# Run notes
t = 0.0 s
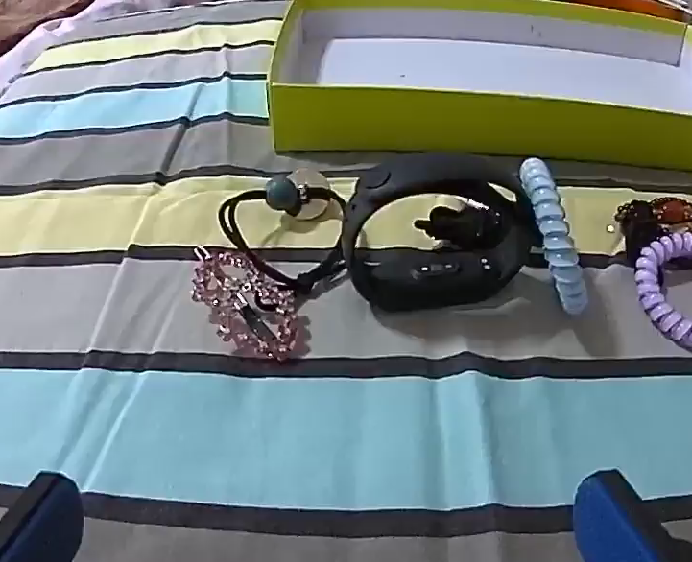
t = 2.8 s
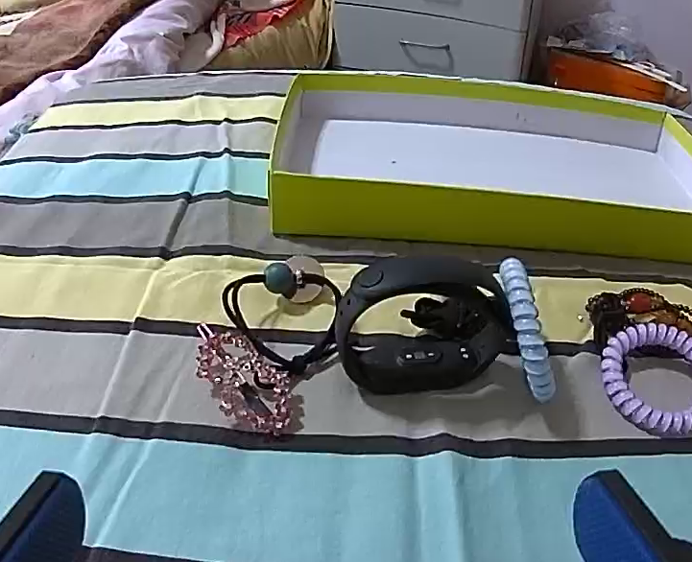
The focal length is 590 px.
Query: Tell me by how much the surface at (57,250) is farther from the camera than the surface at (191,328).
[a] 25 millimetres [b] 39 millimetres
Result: b
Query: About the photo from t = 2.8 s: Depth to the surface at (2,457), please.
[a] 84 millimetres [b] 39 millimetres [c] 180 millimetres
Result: c
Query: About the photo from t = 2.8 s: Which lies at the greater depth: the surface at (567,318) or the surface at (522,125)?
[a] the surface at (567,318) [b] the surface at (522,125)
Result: b
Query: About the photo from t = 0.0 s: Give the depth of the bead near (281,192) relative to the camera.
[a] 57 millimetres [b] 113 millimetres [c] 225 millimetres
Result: c
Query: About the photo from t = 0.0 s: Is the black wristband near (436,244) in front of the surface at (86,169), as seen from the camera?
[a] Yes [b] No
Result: a
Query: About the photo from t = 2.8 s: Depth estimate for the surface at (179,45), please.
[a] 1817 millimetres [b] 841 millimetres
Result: b
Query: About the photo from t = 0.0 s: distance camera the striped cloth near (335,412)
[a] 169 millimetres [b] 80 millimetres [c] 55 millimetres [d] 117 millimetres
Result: a
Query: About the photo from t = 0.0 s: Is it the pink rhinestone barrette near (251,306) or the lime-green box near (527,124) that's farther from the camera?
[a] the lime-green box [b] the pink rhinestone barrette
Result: a
